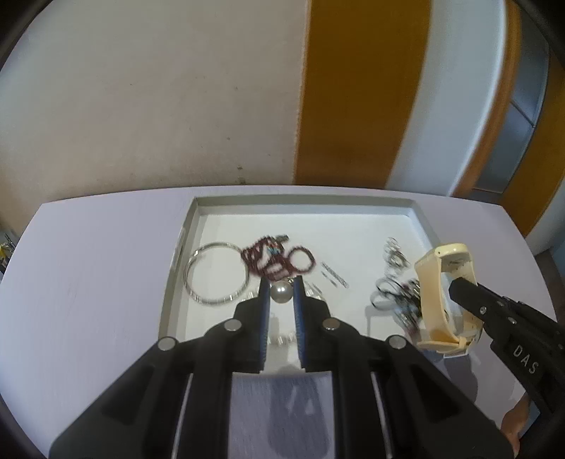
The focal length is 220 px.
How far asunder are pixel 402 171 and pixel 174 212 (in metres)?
0.375

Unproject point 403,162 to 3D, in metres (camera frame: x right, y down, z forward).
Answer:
(0.211, -0.118, 0.321)

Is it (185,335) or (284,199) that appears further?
(284,199)

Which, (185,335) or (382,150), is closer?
(185,335)

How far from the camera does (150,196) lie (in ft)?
0.950

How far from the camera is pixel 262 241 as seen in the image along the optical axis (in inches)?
9.32

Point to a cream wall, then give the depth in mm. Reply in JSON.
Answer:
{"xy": [159, 105], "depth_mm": 230}

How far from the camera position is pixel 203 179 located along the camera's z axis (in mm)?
336

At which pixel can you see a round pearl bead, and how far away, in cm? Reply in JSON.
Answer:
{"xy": [280, 292], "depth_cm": 12.3}

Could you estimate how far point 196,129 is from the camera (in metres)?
0.269

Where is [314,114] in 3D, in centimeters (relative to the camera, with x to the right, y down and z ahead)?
(4.3, -15.1, 25.2)

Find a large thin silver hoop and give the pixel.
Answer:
(192, 278)

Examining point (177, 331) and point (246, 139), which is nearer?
point (177, 331)

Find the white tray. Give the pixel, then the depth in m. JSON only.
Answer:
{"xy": [184, 240], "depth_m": 0.212}

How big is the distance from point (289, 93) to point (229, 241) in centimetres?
20.2

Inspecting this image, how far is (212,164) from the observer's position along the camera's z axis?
1.040 feet

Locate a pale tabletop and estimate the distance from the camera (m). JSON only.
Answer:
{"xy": [99, 268], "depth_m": 0.198}

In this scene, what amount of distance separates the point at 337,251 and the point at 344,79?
213mm

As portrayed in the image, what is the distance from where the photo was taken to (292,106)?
0.257 metres

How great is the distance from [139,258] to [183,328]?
0.107m

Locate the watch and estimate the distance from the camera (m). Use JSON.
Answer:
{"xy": [434, 282], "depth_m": 0.110}

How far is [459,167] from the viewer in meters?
0.325

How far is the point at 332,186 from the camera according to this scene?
342mm
